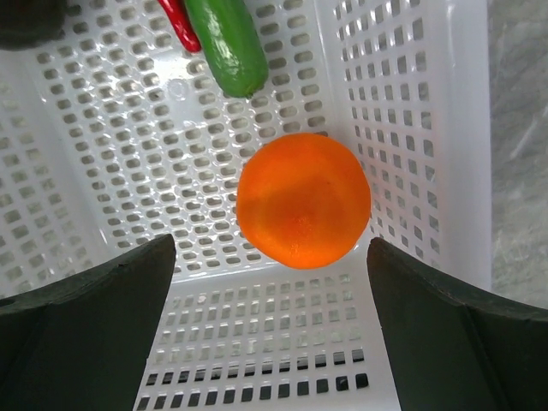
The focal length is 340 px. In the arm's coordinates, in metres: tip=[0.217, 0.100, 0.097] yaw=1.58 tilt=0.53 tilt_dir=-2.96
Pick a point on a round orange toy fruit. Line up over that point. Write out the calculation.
Round orange toy fruit: at (303, 203)
Going straight down, the gripper lands at: (274, 225)
Error right in the image: about 0.014 m
Error up in the image: about 0.012 m
Image right, in the arm's axes = (cos(yaw), sin(yaw)) = (cos(1.58), sin(1.58)) = (-0.009, 1.000)
Image up, in the arm's axes = (-sin(yaw), cos(yaw)) = (-1.000, -0.009)
Move = error right * image right + error up * image up = 0.014 * (-0.009, 1.000) + 0.012 * (-1.000, -0.009) = (-0.012, 0.014) m
Target = tip + move = (0.217, 0.100) + (-0.012, 0.014) = (0.205, 0.114) m
Distance to move = sqrt((-0.012)^2 + 0.014^2) = 0.018 m
Lined up already (within 0.02 m)? 0.018 < 0.02, so yes
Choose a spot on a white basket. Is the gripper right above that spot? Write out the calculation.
White basket: at (126, 147)
Going straight down, the gripper lands at: (274, 225)
Error right in the image: about -0.108 m
Error up in the image: about 0.027 m
Image right, in the arm's axes = (cos(yaw), sin(yaw)) = (cos(1.58), sin(1.58)) = (-0.009, 1.000)
Image up, in the arm's axes = (-sin(yaw), cos(yaw)) = (-1.000, -0.009)
Move = error right * image right + error up * image up = -0.108 * (-0.009, 1.000) + 0.027 * (-1.000, -0.009) = (-0.026, -0.108) m
Target = tip + move = (0.217, 0.100) + (-0.026, -0.108) = (0.191, -0.008) m
Distance to move = sqrt((-0.026)^2 + (-0.108)^2) = 0.111 m
Lined up (within 0.02 m)? 0.111 >= 0.02, so no
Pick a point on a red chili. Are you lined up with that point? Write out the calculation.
Red chili: at (189, 44)
Going straight down, the gripper lands at: (274, 225)
Error right in the image: about -0.054 m
Error up in the image: about 0.089 m
Image right, in the arm's axes = (cos(yaw), sin(yaw)) = (cos(1.58), sin(1.58)) = (-0.009, 1.000)
Image up, in the arm's axes = (-sin(yaw), cos(yaw)) = (-1.000, -0.009)
Move = error right * image right + error up * image up = -0.054 * (-0.009, 1.000) + 0.089 * (-1.000, -0.009) = (-0.089, -0.055) m
Target = tip + move = (0.217, 0.100) + (-0.089, -0.055) = (0.128, 0.045) m
Distance to move = sqrt((-0.089)^2 + (-0.055)^2) = 0.105 m
Lined up (within 0.02 m)? 0.105 >= 0.02, so no
